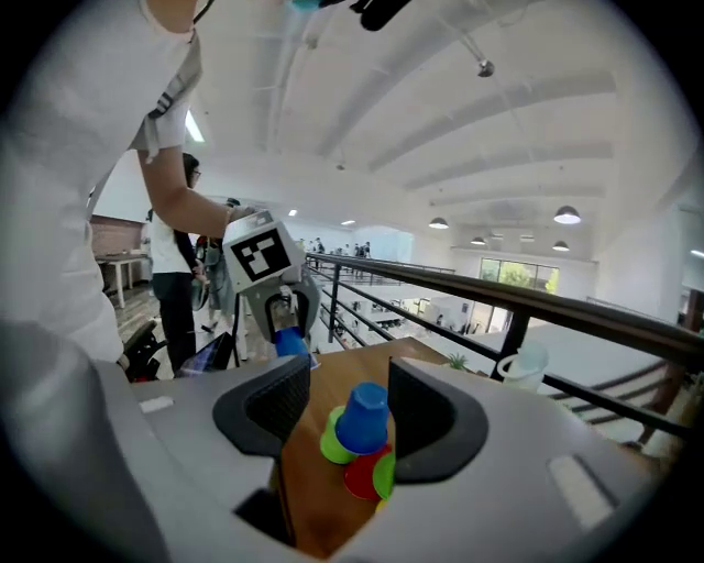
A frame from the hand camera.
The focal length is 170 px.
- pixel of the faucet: Not in frame
- the blue cup at x=364, y=416 z-depth: 0.16 m
